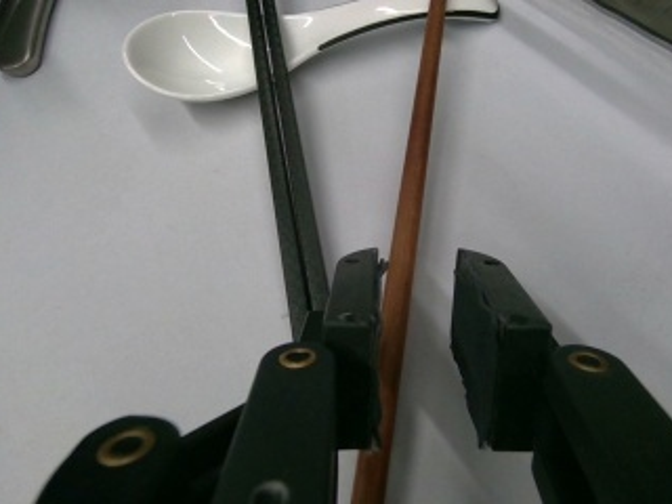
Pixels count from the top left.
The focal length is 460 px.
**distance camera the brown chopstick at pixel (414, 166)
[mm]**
143 millimetres

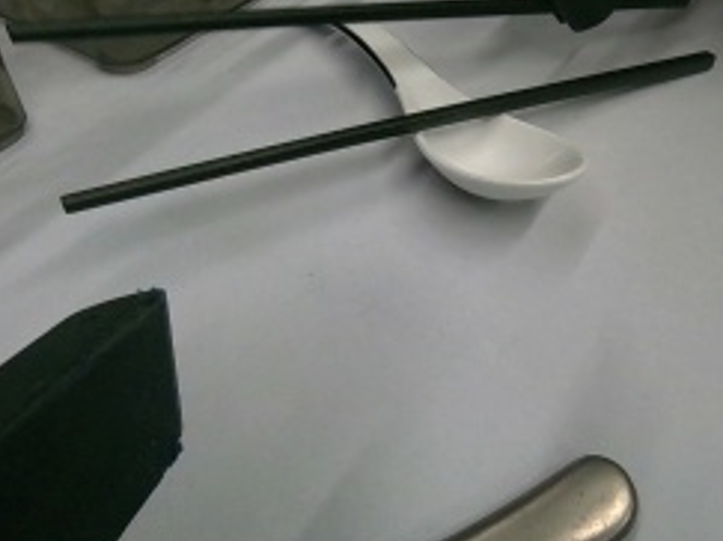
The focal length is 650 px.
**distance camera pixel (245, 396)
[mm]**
150 millimetres

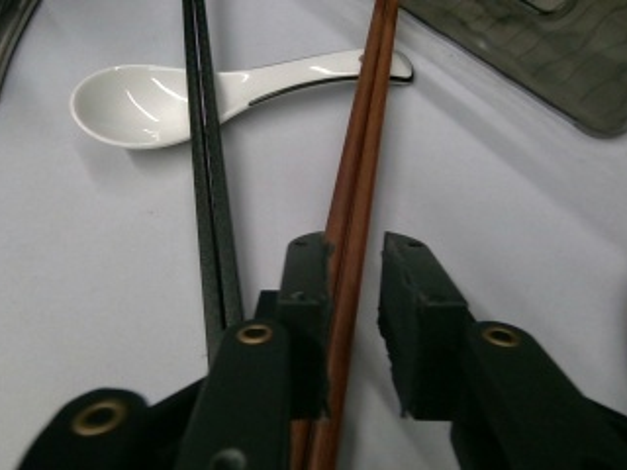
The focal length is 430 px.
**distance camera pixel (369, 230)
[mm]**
143 millimetres

